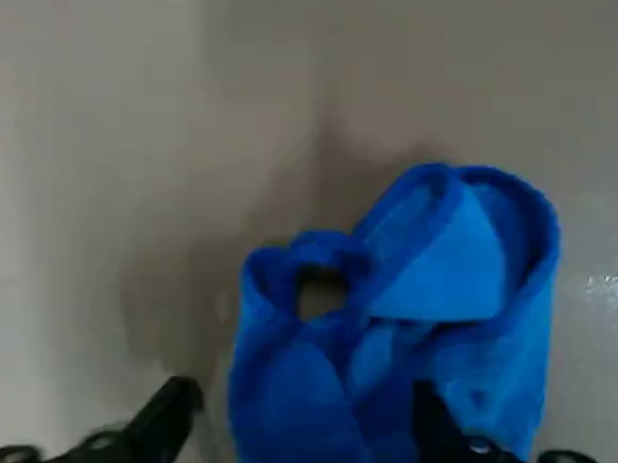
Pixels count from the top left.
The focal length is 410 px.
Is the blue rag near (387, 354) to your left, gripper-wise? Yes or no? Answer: no
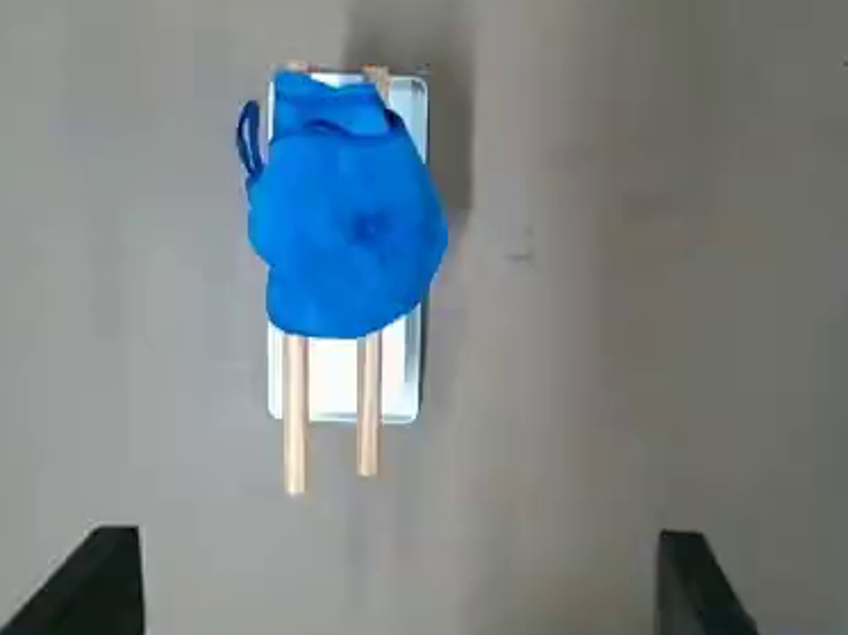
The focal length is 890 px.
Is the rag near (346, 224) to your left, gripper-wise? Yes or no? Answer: yes
